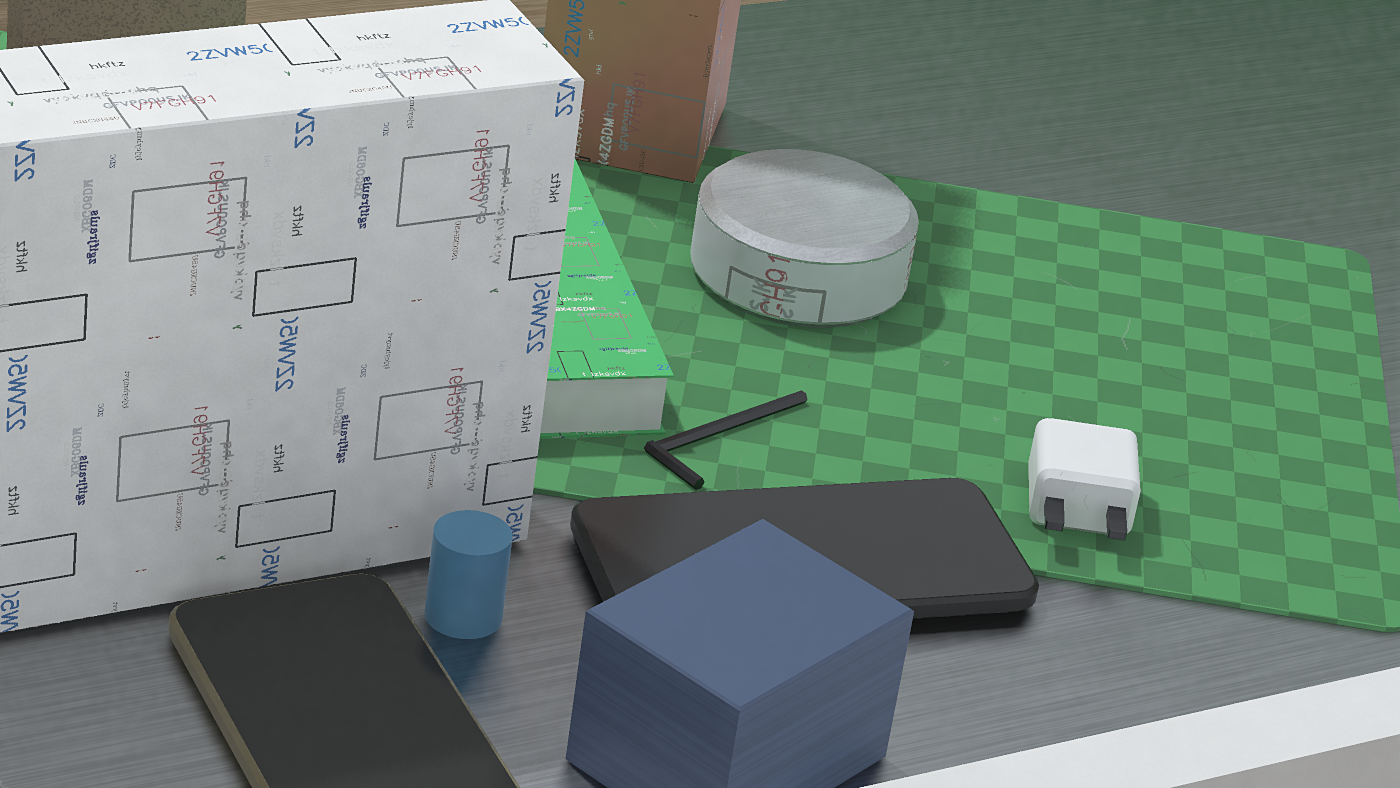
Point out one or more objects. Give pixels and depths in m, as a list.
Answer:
- hex key (711, 430): 1.287 m
- plug (1083, 478): 1.255 m

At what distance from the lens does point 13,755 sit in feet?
3.576

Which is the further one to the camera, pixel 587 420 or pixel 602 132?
pixel 602 132

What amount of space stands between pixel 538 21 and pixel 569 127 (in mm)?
1925

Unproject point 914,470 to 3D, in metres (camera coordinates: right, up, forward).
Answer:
(0.077, -0.027, 1.288)

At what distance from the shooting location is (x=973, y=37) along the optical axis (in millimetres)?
1602

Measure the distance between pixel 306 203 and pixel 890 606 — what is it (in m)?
0.219

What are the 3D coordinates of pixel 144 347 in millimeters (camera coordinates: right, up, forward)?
(-170, 14, 1104)

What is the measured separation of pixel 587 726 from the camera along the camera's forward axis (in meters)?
1.109

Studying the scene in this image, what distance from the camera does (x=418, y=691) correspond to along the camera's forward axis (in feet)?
3.706

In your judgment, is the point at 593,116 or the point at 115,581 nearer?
the point at 115,581

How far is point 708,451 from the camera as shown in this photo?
4.203ft

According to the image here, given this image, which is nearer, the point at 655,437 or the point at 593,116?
the point at 655,437

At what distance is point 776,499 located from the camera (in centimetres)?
124.5

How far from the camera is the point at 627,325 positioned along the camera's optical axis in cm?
129.9

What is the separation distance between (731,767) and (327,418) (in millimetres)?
184

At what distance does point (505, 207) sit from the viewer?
113.9 cm

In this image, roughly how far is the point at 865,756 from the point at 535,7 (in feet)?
6.531
